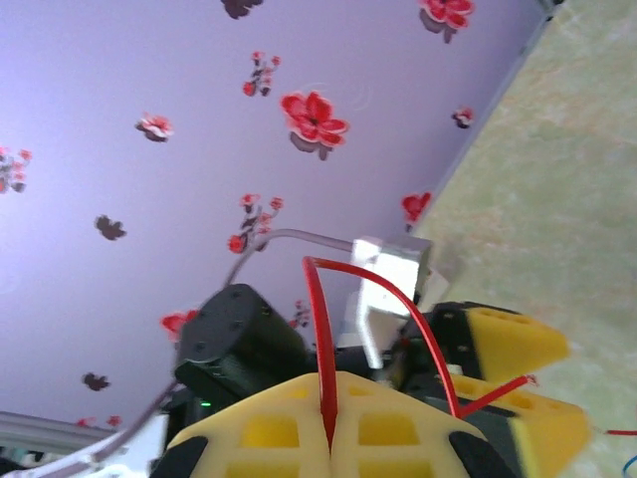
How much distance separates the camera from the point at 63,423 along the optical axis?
64.3cm

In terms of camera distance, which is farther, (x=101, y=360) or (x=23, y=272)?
(x=101, y=360)

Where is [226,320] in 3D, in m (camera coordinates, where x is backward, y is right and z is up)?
(-0.237, -0.058, -0.049)

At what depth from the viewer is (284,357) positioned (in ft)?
0.79

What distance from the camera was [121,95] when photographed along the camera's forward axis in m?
0.51

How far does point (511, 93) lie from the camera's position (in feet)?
1.93

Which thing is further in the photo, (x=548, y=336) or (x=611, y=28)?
(x=611, y=28)

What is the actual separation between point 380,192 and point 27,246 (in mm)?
544

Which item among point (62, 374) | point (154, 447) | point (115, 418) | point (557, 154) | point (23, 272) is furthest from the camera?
point (115, 418)

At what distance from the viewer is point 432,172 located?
0.70 metres

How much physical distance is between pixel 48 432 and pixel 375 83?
30.11 inches

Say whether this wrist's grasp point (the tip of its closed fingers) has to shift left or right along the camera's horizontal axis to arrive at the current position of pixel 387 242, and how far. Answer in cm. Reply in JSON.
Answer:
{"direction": "right", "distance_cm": 3.7}

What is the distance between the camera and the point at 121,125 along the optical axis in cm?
52.4

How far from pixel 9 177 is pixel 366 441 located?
2.008ft

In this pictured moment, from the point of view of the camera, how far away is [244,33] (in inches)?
20.90

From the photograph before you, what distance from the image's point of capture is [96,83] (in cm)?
49.8

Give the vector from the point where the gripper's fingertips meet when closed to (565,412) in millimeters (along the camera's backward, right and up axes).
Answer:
(-73, 104, -38)

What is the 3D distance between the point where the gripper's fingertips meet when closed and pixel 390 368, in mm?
143

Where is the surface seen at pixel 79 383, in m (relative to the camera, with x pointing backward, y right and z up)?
(-0.630, -0.398, -0.237)

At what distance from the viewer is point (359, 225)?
2.270 ft

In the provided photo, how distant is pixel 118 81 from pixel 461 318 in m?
0.51

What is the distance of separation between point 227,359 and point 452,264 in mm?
404

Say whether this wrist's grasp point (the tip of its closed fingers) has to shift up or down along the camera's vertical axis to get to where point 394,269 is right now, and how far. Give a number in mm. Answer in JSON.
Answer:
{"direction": "up", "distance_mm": 20}

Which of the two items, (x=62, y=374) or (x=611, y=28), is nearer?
(x=611, y=28)

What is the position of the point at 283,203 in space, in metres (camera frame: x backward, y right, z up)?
(-0.634, -0.062, 0.059)

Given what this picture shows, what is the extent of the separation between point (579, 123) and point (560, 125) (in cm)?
2.5

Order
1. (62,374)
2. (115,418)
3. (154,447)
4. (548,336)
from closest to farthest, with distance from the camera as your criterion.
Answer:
(548,336) < (154,447) < (62,374) < (115,418)
